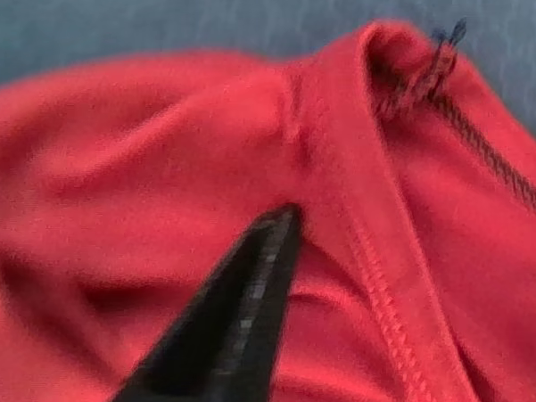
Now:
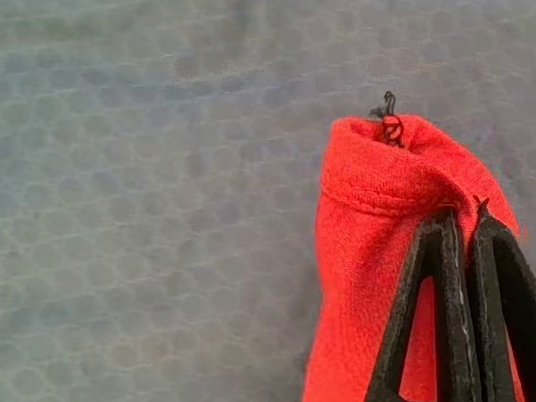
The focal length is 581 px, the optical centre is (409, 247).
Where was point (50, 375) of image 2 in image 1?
out of view
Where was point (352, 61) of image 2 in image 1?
out of view
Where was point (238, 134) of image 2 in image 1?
out of view
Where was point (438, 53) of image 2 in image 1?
out of view
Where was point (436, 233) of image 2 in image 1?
on the gripper
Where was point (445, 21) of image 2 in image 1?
out of view
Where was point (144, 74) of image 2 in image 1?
out of view
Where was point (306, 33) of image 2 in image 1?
out of view
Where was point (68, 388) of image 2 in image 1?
out of view
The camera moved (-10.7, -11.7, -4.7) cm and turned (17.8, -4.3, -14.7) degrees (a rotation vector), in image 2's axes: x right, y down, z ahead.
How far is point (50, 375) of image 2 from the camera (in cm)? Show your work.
Match in image 1: out of view, so can't triangulate
Depth by eye ≈ 15.5 cm
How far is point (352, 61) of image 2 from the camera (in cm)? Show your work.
Match in image 1: out of view, so can't triangulate
Depth by eye ≈ 17.0 cm
